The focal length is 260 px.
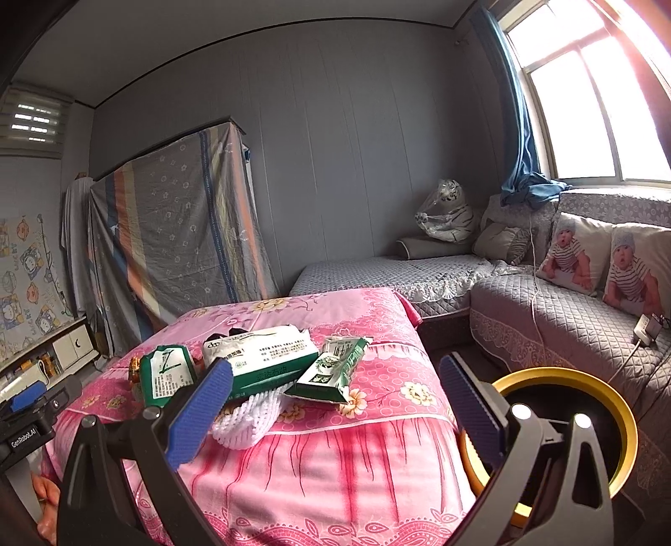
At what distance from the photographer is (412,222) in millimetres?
2085

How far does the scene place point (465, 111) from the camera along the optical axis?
1.817 meters

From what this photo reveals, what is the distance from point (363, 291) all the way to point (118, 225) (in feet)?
6.539

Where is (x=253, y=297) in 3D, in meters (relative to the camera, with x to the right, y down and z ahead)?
(-0.541, 0.079, 1.641)

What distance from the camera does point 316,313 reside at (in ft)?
2.081

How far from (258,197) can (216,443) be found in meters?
2.032

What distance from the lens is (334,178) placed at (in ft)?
6.495

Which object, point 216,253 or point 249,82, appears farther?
point 249,82

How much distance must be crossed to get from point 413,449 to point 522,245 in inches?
62.18

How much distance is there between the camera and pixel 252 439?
0.711 feet

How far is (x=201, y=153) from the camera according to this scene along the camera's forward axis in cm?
139.7

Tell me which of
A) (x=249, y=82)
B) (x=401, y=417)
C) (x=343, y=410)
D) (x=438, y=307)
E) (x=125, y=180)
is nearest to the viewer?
(x=401, y=417)

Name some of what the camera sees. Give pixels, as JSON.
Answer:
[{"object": "yellow-rimmed black bin", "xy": [562, 424]}, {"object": "grey quilted sofa", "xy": [566, 319]}]

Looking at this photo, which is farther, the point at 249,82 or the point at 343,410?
the point at 249,82

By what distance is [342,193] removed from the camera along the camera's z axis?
6.609ft

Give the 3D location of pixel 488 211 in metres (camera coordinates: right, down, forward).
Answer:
(1.255, -0.613, 1.785)

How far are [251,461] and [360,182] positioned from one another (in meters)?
2.080

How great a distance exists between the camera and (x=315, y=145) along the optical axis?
1905mm
